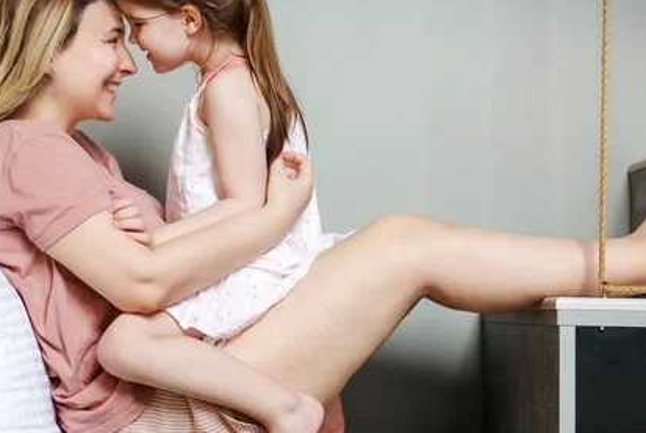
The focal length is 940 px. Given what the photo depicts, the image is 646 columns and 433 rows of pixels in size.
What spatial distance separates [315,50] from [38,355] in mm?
853

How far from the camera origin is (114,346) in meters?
1.22

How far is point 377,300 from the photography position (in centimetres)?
135

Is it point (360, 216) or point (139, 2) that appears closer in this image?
point (139, 2)

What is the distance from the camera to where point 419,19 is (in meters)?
1.88

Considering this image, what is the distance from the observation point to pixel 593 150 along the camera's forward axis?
1.89 meters

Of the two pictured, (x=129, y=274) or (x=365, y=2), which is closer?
(x=129, y=274)

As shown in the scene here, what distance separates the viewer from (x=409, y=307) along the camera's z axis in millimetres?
1406

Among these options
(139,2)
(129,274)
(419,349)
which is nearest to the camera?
(129,274)

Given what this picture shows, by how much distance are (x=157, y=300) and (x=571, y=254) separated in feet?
2.02

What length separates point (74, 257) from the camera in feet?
4.03

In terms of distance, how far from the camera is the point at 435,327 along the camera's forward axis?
1839mm

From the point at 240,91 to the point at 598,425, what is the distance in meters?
0.99

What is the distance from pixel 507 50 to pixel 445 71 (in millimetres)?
136

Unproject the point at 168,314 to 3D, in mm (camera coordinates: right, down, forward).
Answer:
(-212, 135, 1287)

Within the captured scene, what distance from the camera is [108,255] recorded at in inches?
48.2

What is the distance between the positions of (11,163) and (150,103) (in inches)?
22.4

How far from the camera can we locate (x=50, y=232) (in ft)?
4.01

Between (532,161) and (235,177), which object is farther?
(532,161)

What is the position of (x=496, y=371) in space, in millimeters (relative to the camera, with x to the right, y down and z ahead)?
(312, 279, 1705)

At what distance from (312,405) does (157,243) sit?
31 cm

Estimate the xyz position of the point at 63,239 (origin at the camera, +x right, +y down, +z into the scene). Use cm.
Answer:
(-34, 3, 122)

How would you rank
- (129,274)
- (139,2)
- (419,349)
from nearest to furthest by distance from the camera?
(129,274) < (139,2) < (419,349)
